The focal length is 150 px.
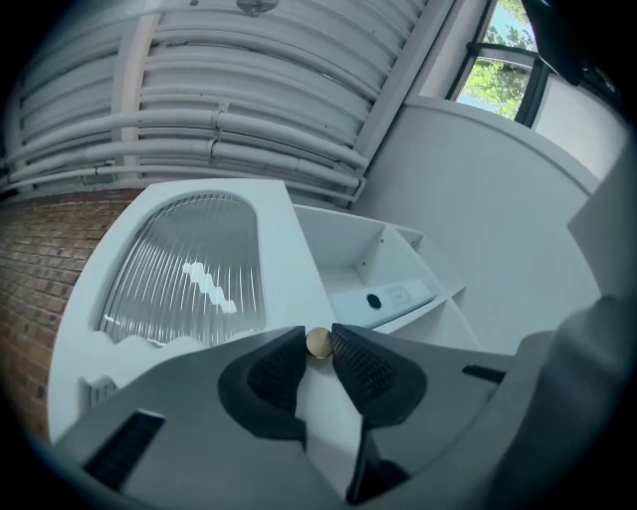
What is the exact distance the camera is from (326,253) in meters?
0.566

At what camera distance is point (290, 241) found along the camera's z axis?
167 millimetres

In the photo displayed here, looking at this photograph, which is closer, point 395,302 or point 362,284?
point 395,302

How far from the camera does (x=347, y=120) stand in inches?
44.29

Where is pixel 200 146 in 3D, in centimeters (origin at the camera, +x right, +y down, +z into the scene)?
(-68.2, -59.9, 61.5)

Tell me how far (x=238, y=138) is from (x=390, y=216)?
123.0 cm

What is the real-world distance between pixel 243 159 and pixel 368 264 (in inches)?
36.40

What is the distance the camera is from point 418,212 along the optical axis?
908 mm

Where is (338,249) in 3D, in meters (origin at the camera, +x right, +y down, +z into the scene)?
(0.072, -0.009, 0.576)

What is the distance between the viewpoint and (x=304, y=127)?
109.0 cm

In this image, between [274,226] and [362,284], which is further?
[362,284]

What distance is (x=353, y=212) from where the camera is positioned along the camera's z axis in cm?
149.8

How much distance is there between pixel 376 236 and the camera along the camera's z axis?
23.25 inches

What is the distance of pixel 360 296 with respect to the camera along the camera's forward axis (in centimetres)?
24.1

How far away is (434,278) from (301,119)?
4.770ft

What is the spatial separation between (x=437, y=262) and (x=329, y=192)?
91.5 centimetres

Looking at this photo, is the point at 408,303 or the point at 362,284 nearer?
the point at 408,303

